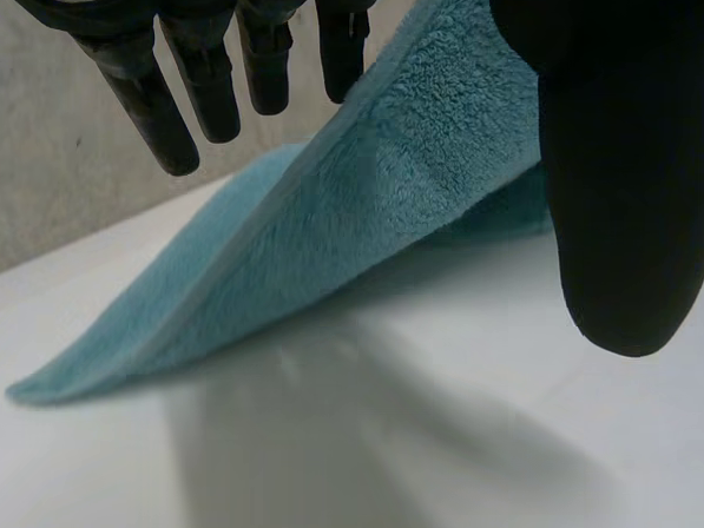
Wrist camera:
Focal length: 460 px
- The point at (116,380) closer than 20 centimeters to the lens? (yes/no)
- no
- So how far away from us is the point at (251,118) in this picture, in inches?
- Roughly 24 inches from the viewpoint.
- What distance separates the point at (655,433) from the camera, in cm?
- Estimated at 19 centimeters.
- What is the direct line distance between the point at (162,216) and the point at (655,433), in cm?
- 51 centimeters
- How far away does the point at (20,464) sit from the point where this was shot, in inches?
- 9 inches from the camera.
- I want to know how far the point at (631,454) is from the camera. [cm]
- It's roughly 18 centimeters from the lens.
